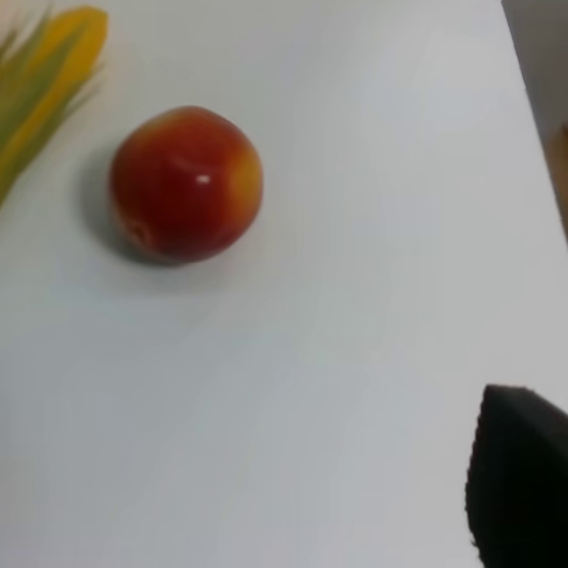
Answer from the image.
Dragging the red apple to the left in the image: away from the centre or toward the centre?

away from the centre

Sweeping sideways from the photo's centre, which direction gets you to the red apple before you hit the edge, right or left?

left

